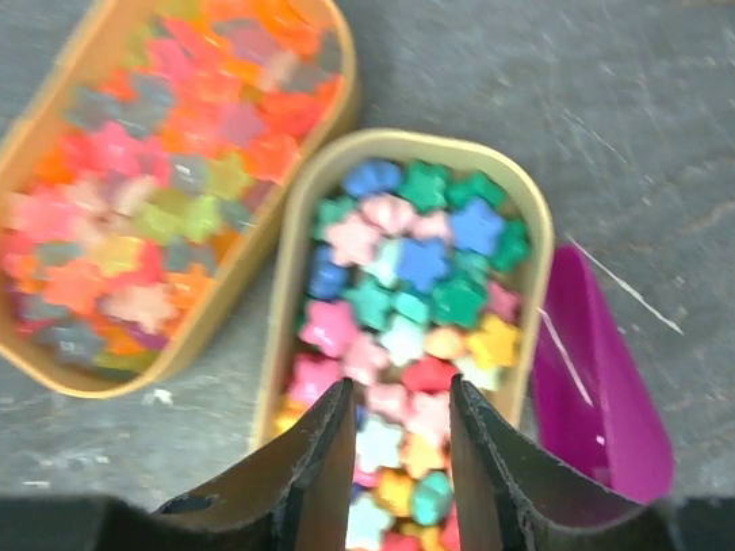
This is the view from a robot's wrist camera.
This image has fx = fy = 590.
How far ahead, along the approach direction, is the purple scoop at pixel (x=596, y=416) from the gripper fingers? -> about 4.2 cm
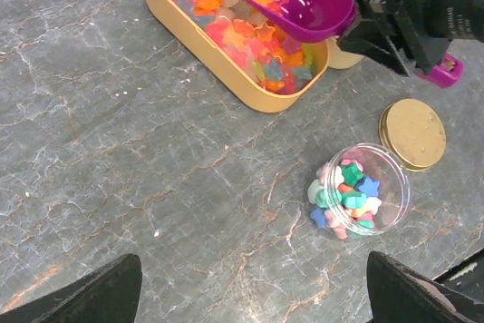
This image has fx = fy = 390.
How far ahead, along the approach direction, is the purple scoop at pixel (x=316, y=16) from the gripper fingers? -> about 28.0 cm
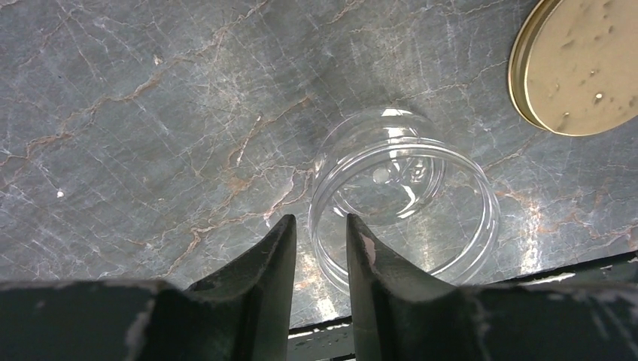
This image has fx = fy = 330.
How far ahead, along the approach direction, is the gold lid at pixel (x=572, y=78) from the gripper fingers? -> about 6.1 cm
